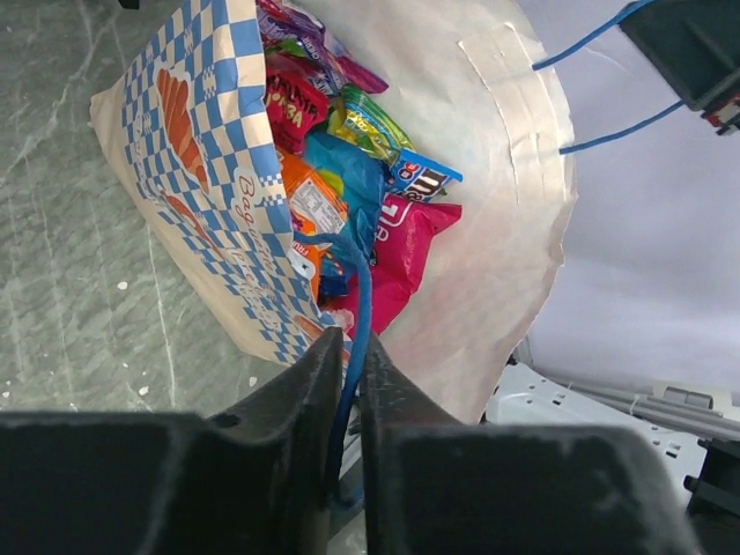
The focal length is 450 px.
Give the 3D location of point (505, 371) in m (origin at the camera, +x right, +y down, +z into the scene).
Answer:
(0.155, 0.103, 0.511)

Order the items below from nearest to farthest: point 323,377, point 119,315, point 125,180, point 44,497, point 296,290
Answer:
point 44,497 → point 323,377 → point 296,290 → point 125,180 → point 119,315

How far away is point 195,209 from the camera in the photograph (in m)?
0.242

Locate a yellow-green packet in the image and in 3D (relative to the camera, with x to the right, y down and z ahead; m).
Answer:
(370, 121), at (0.002, -0.137, 0.391)

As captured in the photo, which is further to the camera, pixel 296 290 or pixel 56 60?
pixel 56 60

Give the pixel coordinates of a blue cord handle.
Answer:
(365, 289)

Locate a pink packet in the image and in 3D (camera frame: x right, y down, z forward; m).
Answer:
[405,249], at (0.033, -0.028, 0.412)

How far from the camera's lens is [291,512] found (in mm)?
60

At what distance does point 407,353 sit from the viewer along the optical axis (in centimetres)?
37.4

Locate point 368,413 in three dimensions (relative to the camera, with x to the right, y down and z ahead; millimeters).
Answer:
(0, 23, 78)

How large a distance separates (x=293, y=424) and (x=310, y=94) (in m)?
0.326

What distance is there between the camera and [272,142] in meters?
0.175

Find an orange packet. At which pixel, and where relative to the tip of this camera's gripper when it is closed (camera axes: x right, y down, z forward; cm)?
[303, 197], offset (-5.2, -8.3, 20.2)

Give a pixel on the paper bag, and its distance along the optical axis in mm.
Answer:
[197,127], 200 mm

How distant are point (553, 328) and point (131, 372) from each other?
673mm

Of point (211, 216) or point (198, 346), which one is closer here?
point (211, 216)

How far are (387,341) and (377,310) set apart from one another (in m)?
0.032

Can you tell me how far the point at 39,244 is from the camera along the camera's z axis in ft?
1.112

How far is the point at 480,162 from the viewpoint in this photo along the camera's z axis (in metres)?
0.393

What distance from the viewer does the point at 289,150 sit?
0.386 meters

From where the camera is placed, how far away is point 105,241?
0.369 meters

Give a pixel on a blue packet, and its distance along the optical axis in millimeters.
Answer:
[353,174], 391 millimeters

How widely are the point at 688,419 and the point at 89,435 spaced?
33.25 inches
